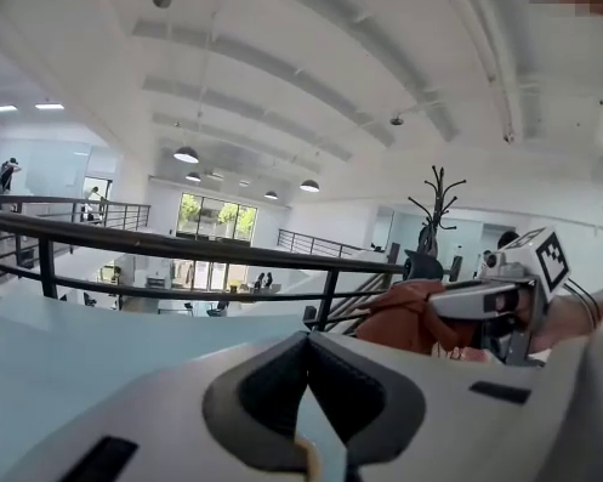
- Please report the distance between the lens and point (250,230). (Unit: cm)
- The camera is separated from point (250,230) by 773.9 cm.
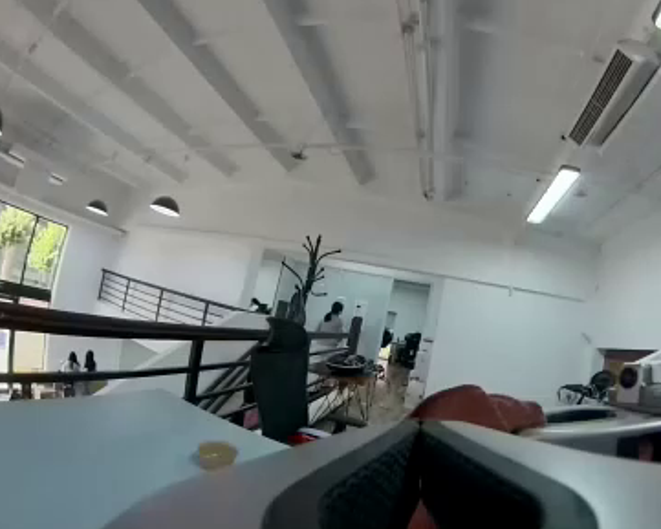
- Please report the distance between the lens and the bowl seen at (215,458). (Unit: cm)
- The camera is separated from the bowl seen at (215,458) by 69.2 cm.
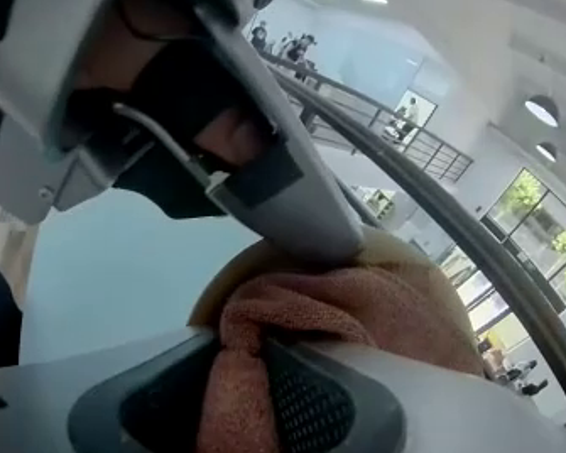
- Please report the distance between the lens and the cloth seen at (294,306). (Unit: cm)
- The camera is separated from the cloth seen at (294,306) by 7.8 cm.
